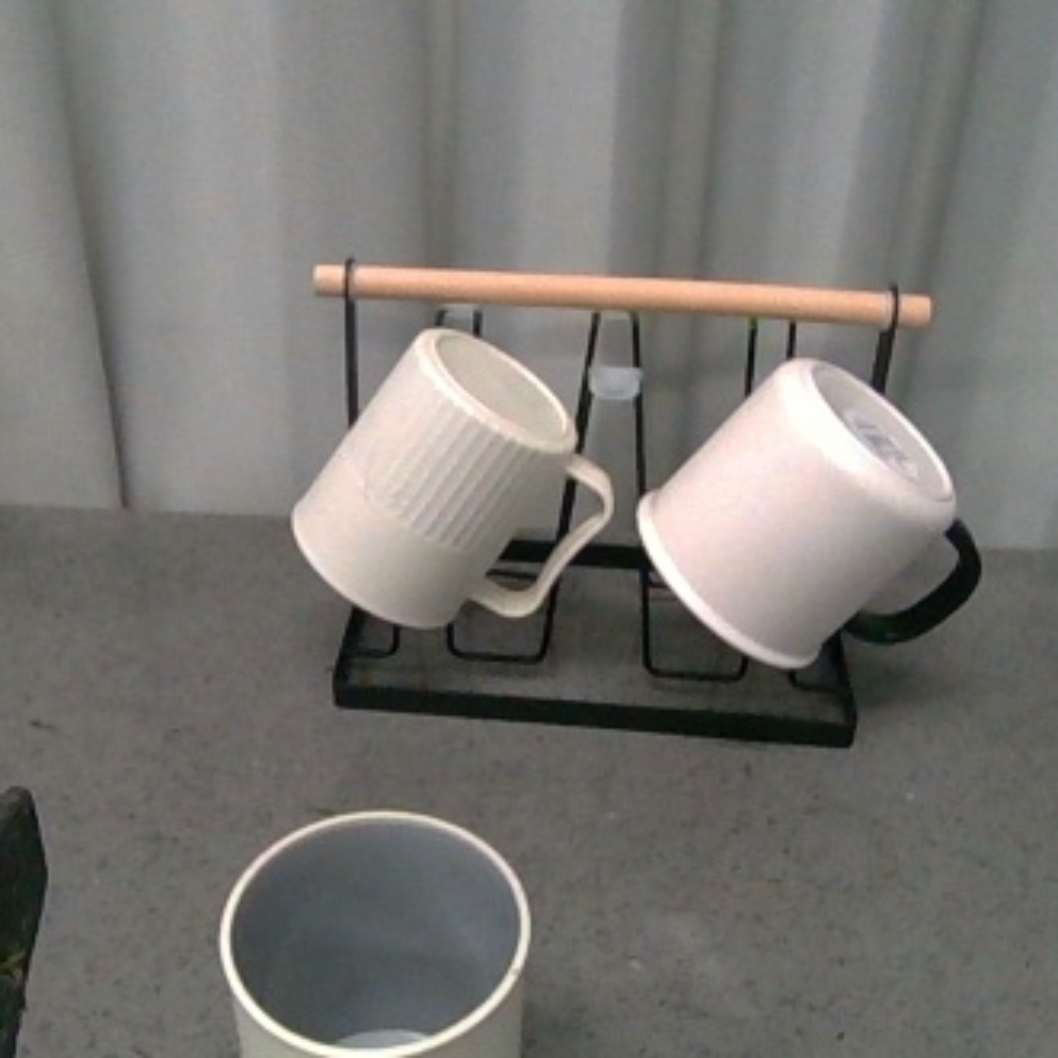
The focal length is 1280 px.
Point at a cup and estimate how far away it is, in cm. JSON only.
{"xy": [378, 1024], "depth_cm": 41.5}
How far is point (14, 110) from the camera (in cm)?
59.2
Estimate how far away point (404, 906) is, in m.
0.383
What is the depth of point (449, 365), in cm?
49.7
